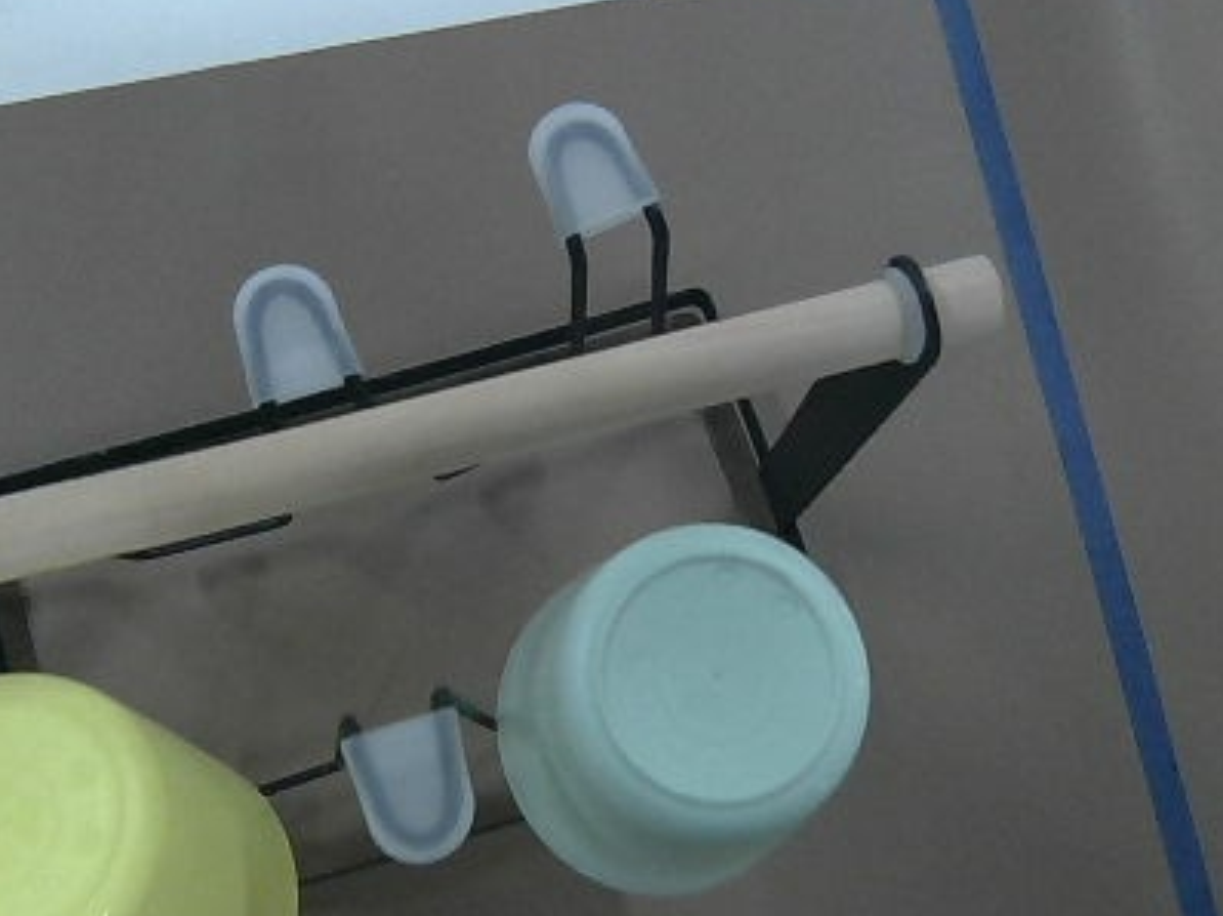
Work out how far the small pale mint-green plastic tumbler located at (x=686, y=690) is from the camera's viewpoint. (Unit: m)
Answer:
approx. 0.257 m
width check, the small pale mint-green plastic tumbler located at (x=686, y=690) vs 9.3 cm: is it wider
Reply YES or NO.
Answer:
NO
